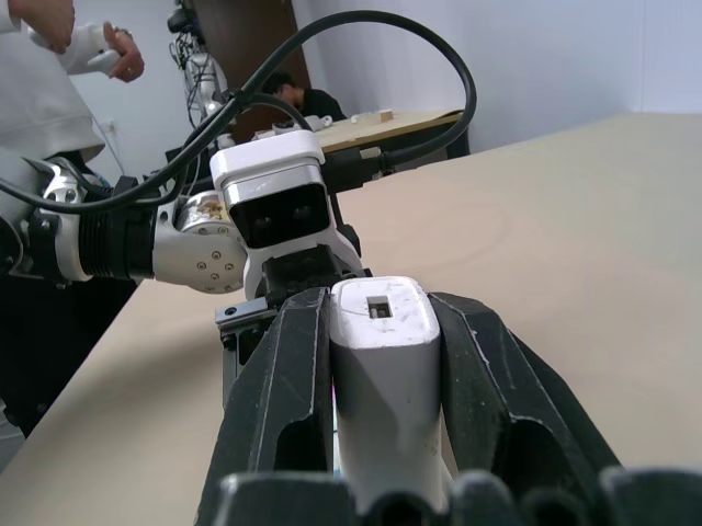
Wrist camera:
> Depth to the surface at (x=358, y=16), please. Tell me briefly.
I'd say 22.8 cm.
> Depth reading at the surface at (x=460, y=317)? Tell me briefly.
Depth: 7.8 cm.
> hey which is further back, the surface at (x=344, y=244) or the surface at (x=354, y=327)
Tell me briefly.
Looks like the surface at (x=344, y=244).
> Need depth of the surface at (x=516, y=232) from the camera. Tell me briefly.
Approximately 38.8 cm.
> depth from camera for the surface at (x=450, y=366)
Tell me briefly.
The surface at (x=450, y=366) sits about 8.0 cm away.
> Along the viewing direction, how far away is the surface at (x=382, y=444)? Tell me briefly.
It's roughly 8.8 cm from the lens.
